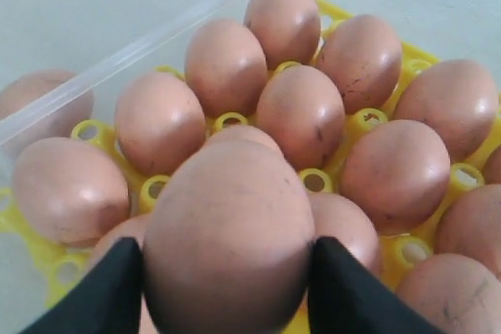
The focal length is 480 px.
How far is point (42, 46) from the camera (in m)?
0.34
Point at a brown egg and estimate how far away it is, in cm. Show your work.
Position in the image: (395, 174)
Edge pixels: (362, 136), (435, 210)
Size in pixels = √((435 - 362)² + (210 - 136)²) = 104 px
Actual size ≈ 4.3 cm
Depth = focal length × actual size / size in pixels = 480 × 4.3 / 104 = 19.8 cm
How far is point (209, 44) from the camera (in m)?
0.24
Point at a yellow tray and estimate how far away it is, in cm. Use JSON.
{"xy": [52, 259], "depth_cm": 20.0}
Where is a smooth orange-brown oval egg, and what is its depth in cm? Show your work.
Position in the image: (451, 96)
Edge pixels: (417, 76), (490, 129)
Size in pixels = √((490 - 417)² + (129 - 76)²) = 90 px
Actual size ≈ 4.1 cm
Depth = focal length × actual size / size in pixels = 480 × 4.1 / 90 = 21.9 cm
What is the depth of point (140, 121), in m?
0.21
